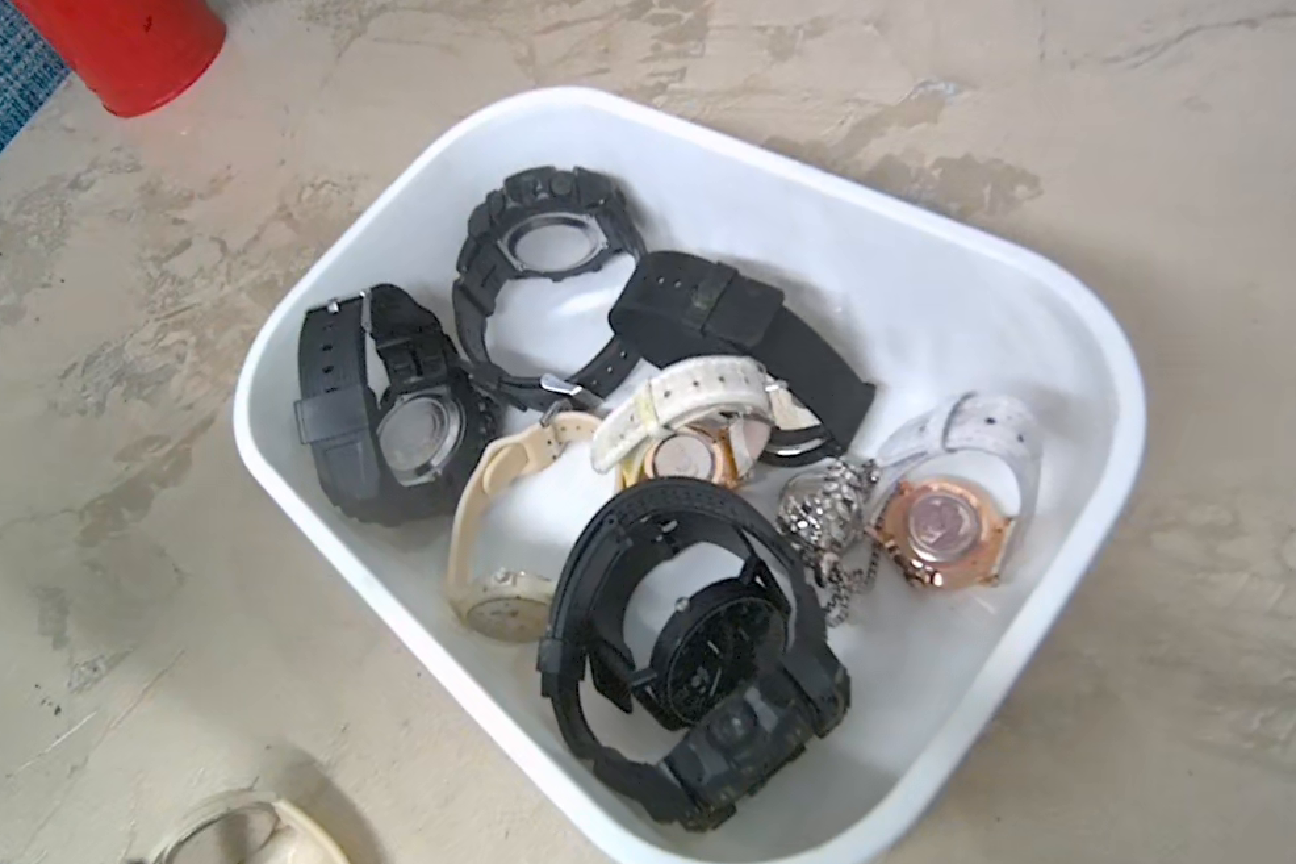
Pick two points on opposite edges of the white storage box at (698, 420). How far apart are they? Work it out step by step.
True size: about 16.7 cm
Edges: (482, 726), (863, 189)
Size in the image = sqrt((863 - 482)^2 + (726 - 189)^2) = 658 px
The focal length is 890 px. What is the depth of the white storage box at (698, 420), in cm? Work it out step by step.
Distance = focal length * true size / size in the image = 890 * 16.7 / 658 = 22.6 cm
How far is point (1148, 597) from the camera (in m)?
0.23
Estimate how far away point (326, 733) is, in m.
0.30
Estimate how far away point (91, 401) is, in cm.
43.2
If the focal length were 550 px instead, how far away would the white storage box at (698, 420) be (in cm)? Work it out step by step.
Distance = focal length * true size / size in the image = 550 * 16.7 / 658 = 14.0 cm
